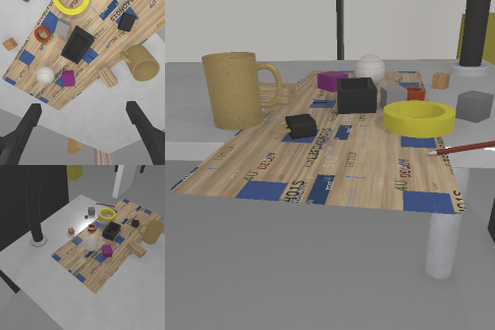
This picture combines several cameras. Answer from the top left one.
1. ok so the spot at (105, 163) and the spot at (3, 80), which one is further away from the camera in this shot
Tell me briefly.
That's the spot at (105, 163).
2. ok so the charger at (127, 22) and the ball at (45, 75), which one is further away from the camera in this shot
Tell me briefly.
That's the ball.
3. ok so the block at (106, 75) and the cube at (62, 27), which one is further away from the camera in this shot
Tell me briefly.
That's the block.
